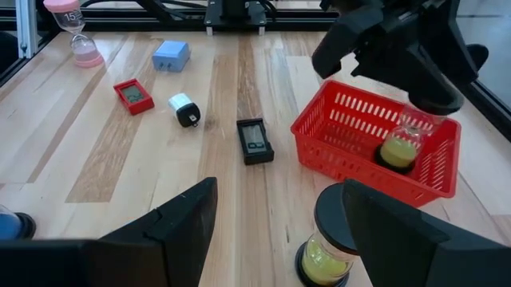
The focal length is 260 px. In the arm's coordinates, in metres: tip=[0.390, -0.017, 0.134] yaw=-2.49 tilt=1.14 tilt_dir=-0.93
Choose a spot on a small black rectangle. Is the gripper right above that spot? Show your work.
Small black rectangle: pixel (256, 147)
Spot straight below the gripper: below the picture
Offset right in the picture ~ -0.008 m
Offset up in the picture ~ 0.152 m
Picture right, in the arm's axes = (cos(yaw), sin(yaw)) = (cos(-2.49), sin(-2.49)) = (-0.795, -0.606)
Picture up, in the arm's axes = (-sin(yaw), cos(yaw)) = (0.606, -0.795)
Move = offset right * picture right + offset up * picture up = -0.008 * (-0.795, -0.606) + 0.152 * (0.606, -0.795) = (0.098, -0.116) m
Goal = tip + move = (0.390, -0.017) + (0.098, -0.116) = (0.488, -0.133) m
Distance to move = sqrt(0.098**2 + (-0.116)**2) = 0.152 m
Lined up (within 0.02 m)? 0.152 >= 0.02, so no
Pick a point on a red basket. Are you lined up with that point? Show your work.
Red basket: pixel (345, 123)
Spot straight below the gripper: below the picture
Offset right in the picture ~ 0.111 m
Offset up in the picture ~ 0.200 m
Picture right, in the arm's axes = (cos(yaw), sin(yaw)) = (cos(-2.49), sin(-2.49)) = (-0.795, -0.606)
Picture up, in the arm's axes = (-sin(yaw), cos(yaw)) = (0.606, -0.795)
Move = offset right * picture right + offset up * picture up = 0.111 * (-0.795, -0.606) + 0.200 * (0.606, -0.795) = (0.033, -0.226) m
Goal = tip + move = (0.390, -0.017) + (0.033, -0.226) = (0.423, -0.243) m
Distance to move = sqrt(0.033**2 + (-0.226)**2) = 0.228 m
Lined up (within 0.02 m)? 0.228 >= 0.02, so no
